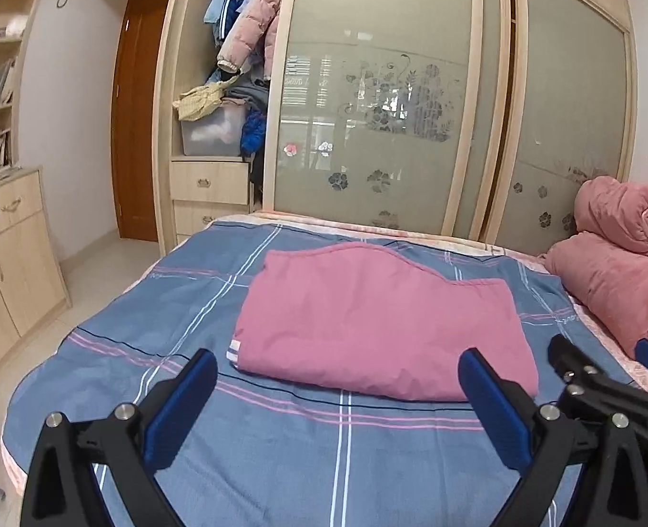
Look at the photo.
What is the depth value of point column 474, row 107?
93.1 cm.
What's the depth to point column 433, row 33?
82.2 cm.
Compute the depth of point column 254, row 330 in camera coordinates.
44.8 cm.
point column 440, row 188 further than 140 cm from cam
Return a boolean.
False
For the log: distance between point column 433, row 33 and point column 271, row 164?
86.9 cm.
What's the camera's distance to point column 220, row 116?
114.9 cm.
